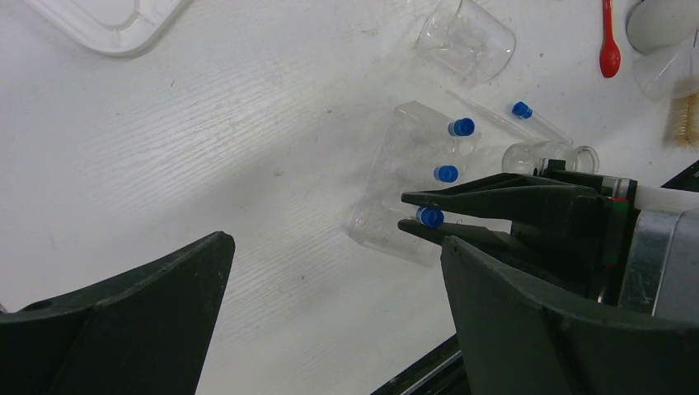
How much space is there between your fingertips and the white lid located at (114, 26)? 0.247 m
